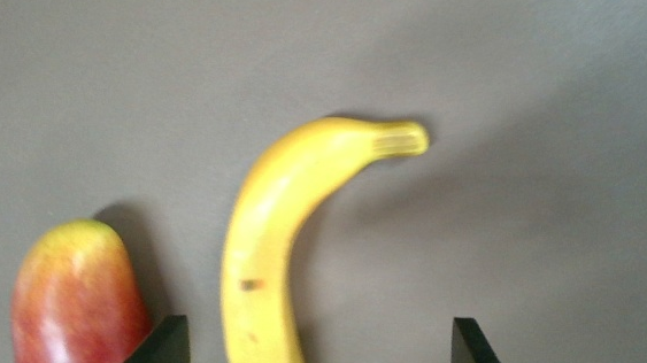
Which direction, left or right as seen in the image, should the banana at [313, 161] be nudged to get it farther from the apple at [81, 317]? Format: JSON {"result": "right"}
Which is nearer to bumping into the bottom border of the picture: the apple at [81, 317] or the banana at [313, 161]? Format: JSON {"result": "the apple"}
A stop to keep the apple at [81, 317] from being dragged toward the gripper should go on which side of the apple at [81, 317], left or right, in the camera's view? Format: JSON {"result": "right"}
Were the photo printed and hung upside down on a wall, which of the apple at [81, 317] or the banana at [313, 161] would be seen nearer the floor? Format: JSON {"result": "the banana"}
